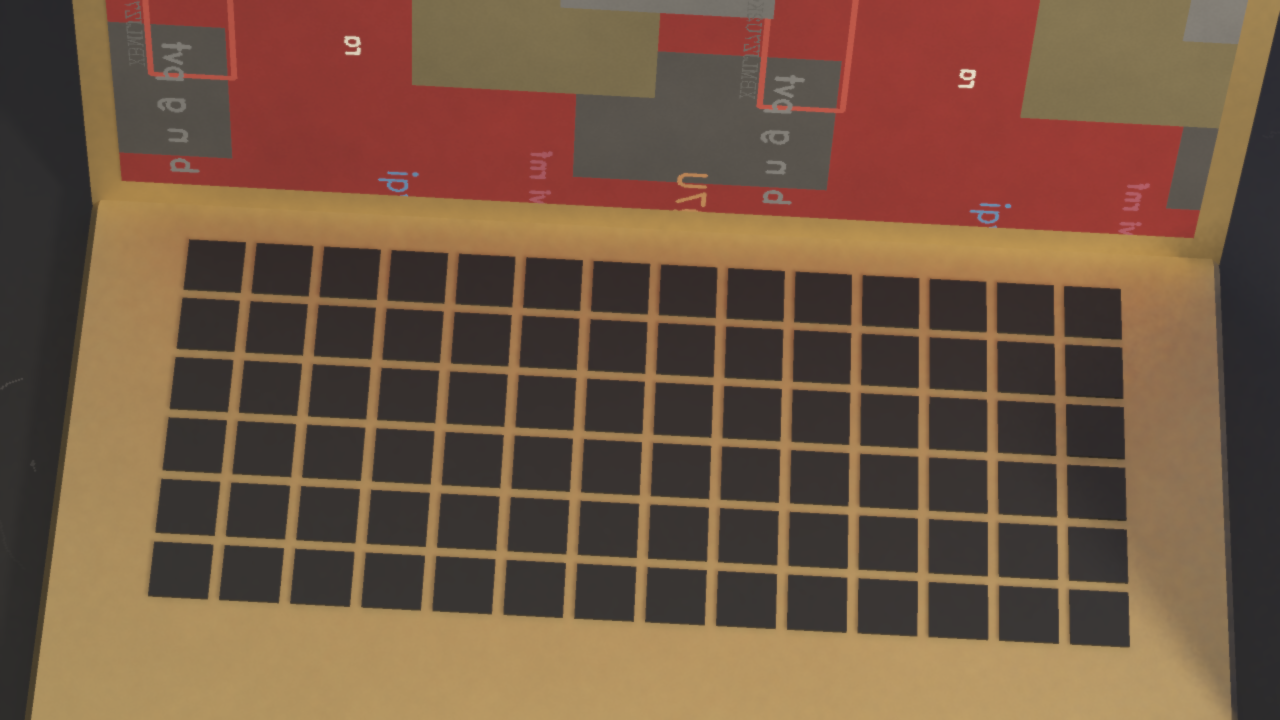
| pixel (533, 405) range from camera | 1035 mm |
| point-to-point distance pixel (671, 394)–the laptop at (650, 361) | 12 mm |
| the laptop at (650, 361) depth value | 1044 mm |
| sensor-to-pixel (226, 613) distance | 1002 mm |
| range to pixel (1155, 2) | 992 mm |
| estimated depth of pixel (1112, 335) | 1052 mm |
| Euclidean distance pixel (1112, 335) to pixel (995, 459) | 52 mm |
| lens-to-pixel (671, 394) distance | 1038 mm |
